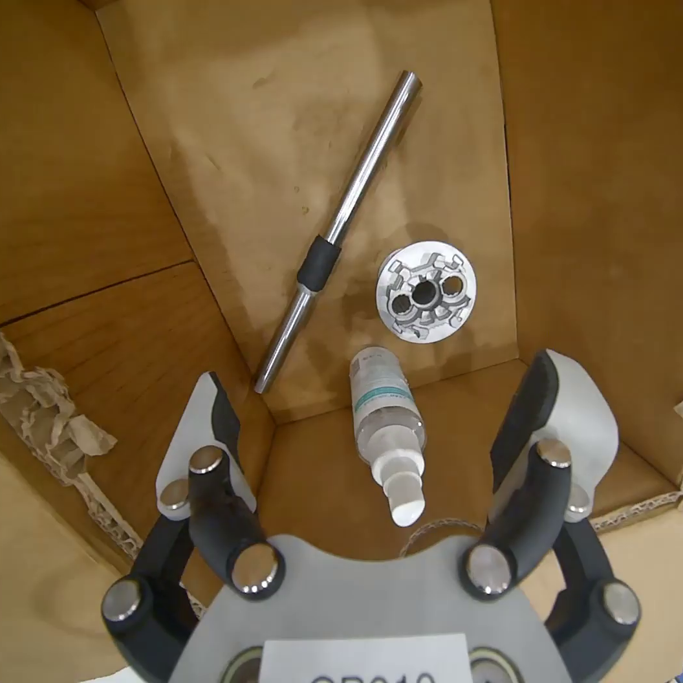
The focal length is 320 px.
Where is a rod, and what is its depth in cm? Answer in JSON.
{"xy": [356, 193], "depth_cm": 20.4}
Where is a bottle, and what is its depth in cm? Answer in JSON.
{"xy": [387, 415], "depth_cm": 18.8}
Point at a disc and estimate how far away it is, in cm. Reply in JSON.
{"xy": [425, 299], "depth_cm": 20.5}
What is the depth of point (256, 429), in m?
0.246
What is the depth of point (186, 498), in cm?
7.6
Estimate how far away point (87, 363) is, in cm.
12.5
